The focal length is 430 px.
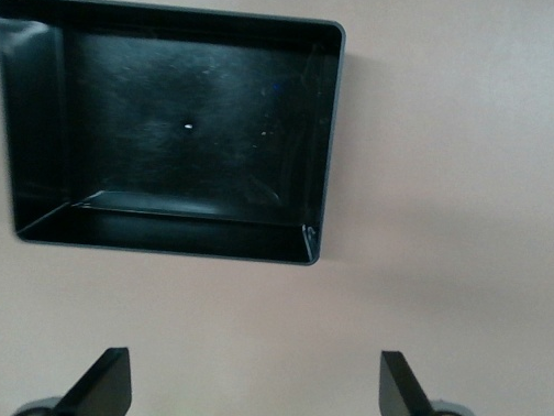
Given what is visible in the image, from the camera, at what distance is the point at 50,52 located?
480 millimetres

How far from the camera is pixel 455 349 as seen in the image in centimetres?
59.3

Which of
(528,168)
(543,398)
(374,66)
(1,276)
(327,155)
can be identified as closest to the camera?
(327,155)

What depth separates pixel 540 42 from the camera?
0.475 metres

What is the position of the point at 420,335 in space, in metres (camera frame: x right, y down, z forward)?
(0.200, 0.177, 0.587)

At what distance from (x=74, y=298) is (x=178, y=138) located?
0.266 meters

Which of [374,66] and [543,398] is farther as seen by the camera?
[543,398]

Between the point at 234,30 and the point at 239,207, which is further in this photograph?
the point at 239,207

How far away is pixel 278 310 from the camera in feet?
1.898

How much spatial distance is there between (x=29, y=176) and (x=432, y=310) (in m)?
0.528

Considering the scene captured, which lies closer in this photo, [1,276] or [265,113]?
[265,113]

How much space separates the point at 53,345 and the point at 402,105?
0.567 metres

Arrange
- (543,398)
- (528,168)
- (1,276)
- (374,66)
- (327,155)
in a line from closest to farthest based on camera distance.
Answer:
(327,155), (374,66), (528,168), (1,276), (543,398)

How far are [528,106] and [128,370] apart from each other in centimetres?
52.4

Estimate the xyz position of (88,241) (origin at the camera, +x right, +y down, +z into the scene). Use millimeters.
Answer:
(-204, 36, 464)

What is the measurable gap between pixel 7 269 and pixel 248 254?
34.0cm

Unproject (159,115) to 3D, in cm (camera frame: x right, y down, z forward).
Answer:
(-13.8, -11.0, 50.5)

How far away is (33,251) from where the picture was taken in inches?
21.98

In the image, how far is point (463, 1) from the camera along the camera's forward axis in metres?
0.465

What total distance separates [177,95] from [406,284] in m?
0.378

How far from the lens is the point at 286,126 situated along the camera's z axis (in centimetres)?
50.7

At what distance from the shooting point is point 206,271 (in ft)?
1.846

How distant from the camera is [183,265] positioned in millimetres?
561
